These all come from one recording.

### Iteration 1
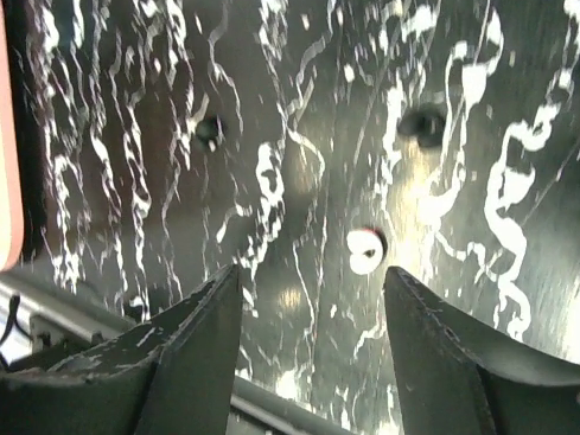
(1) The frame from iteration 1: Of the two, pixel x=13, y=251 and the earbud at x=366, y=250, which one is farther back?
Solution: pixel x=13, y=251
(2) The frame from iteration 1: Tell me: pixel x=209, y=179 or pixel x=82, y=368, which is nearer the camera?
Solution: pixel x=82, y=368

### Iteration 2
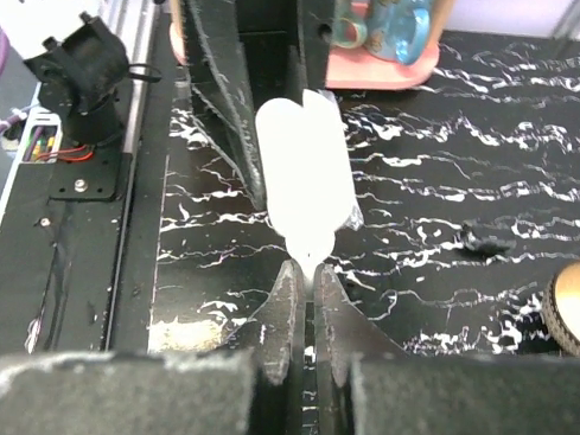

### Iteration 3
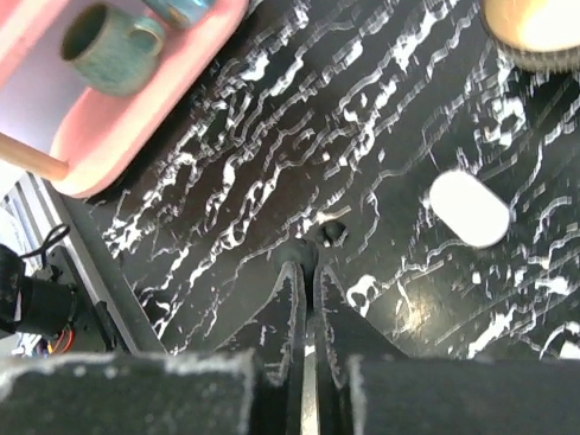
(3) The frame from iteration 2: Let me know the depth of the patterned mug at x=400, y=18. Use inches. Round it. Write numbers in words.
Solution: twenty-three inches

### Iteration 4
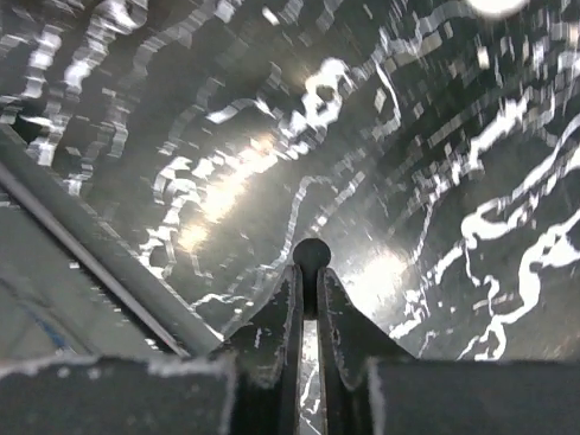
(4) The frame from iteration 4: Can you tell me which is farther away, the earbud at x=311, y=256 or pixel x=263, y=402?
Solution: the earbud at x=311, y=256
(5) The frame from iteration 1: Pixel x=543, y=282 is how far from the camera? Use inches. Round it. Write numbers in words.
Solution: ten inches
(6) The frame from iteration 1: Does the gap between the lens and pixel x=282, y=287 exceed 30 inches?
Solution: nope
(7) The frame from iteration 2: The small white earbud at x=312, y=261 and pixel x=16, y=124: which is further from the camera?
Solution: pixel x=16, y=124
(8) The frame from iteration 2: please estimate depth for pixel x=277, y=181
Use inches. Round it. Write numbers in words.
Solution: eight inches
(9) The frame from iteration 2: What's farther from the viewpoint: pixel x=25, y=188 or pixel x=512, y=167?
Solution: pixel x=512, y=167
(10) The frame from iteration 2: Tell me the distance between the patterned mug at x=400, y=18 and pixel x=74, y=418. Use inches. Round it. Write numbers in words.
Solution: twenty-five inches
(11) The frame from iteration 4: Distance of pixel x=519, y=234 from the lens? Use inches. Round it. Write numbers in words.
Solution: eleven inches
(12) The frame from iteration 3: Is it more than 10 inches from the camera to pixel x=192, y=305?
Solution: yep
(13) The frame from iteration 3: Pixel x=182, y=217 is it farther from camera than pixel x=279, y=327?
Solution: yep
